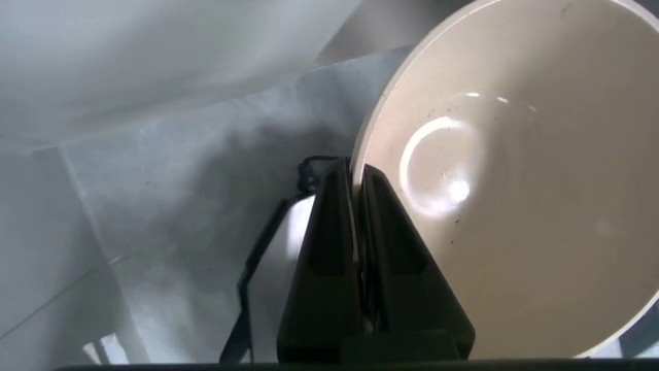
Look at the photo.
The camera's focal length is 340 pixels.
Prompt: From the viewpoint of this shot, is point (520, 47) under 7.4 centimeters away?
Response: Nope

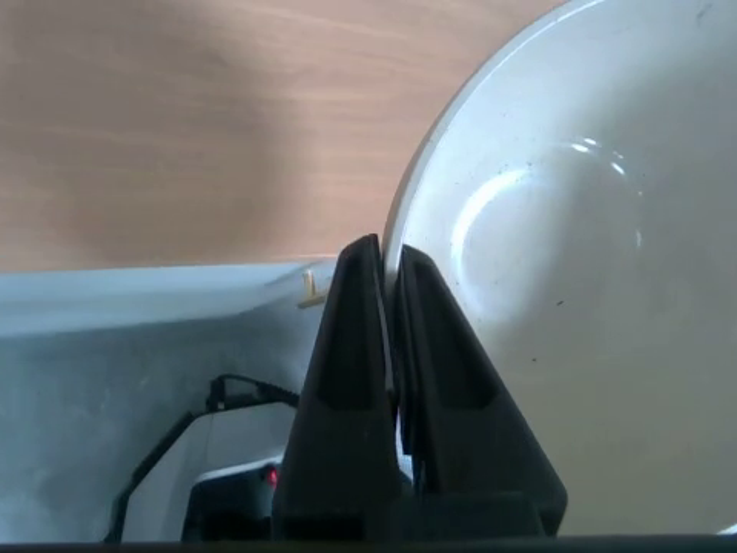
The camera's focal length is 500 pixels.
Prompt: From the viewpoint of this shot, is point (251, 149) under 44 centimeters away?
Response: Yep

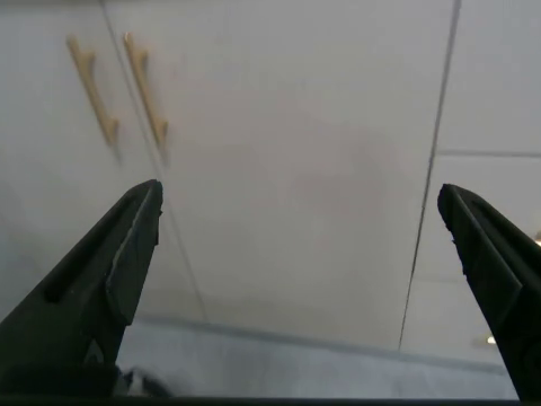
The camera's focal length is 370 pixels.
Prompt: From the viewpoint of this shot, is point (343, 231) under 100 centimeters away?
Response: Yep

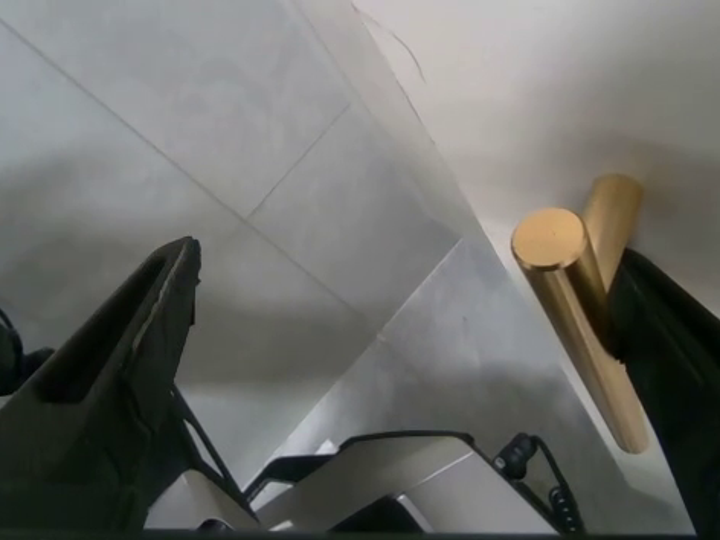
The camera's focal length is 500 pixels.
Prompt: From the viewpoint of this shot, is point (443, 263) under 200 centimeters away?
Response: Yep

